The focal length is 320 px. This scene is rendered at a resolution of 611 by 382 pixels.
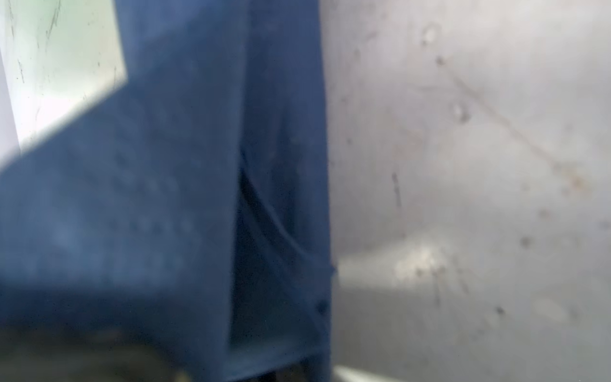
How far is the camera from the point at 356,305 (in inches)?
3.20

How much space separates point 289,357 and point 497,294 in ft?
0.165

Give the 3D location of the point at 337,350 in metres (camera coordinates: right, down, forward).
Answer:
(0.008, 0.039, 0.088)

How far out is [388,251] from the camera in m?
0.072

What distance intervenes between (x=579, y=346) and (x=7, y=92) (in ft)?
2.336

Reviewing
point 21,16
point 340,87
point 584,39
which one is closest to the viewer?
point 584,39

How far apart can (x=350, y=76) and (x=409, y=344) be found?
0.178ft

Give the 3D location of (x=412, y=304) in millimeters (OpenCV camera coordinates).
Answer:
(21, 22, 71)

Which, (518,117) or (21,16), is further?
(21,16)

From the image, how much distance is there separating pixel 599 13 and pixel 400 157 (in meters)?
0.031

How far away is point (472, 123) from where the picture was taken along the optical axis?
57 mm

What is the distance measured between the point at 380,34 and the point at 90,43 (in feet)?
0.581

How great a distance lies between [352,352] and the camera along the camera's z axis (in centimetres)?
8.5

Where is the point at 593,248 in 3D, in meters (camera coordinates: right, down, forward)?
(0.039, 0.007, 0.051)

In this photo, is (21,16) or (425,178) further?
(21,16)

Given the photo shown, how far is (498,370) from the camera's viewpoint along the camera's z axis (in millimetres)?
63

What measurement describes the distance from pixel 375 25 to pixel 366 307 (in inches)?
2.24

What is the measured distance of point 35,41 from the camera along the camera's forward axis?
25.9cm

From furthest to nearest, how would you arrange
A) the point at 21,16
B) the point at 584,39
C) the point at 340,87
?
1. the point at 21,16
2. the point at 340,87
3. the point at 584,39

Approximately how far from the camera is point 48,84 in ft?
0.825

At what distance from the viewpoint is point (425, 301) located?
70 millimetres

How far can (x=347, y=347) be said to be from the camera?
0.282 feet

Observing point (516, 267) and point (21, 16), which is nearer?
point (516, 267)
